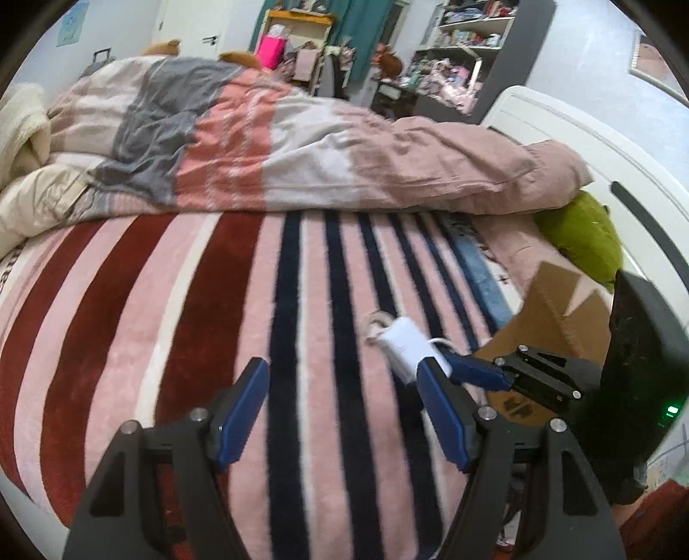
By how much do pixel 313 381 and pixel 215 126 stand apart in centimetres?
41.3

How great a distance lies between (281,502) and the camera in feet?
0.534

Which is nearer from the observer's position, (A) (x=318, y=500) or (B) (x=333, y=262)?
(A) (x=318, y=500)

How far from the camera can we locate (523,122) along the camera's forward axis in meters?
0.835

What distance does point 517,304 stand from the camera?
1.508ft

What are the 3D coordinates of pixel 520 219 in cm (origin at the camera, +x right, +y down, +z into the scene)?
(48.6, -19.8, 58.9)

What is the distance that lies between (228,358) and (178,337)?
0.061m

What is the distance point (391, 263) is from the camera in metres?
0.422

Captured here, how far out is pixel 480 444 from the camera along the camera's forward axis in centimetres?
6.4

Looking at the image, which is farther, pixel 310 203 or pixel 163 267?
pixel 310 203

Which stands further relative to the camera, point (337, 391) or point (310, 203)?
point (310, 203)

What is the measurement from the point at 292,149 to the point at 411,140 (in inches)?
9.63

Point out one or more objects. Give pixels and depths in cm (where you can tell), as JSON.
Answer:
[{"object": "hub", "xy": [403, 343], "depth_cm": 16.7}, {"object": "open cardboard box", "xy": [556, 315], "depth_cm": 18.8}, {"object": "green plush", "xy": [586, 237]}, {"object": "rumpled duvet", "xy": [302, 147], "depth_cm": 39.5}]

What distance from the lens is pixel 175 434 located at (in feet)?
0.204

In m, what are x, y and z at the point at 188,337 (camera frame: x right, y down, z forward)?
(-0.160, 0.047, 0.236)

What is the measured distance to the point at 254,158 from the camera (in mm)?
374

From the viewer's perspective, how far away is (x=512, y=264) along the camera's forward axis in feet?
1.683

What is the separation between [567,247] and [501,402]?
0.572 meters
